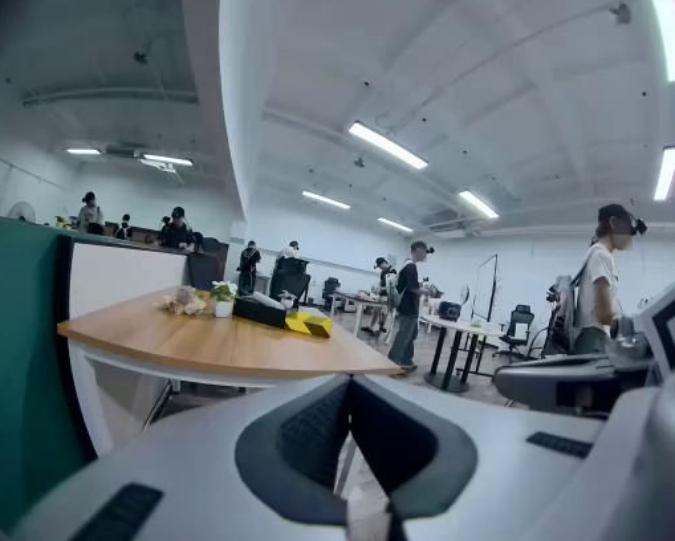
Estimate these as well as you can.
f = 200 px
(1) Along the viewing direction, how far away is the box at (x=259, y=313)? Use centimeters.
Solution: 81.3 centimeters.
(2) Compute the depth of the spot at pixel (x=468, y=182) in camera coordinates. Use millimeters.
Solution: 3723 millimeters.
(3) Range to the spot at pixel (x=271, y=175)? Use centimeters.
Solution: 470.1 centimeters.
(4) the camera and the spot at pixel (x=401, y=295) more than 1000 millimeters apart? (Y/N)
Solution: Y.
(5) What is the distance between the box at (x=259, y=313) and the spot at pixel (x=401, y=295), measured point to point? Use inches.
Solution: 70.0 inches.
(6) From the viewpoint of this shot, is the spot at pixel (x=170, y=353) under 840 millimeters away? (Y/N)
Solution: Y.
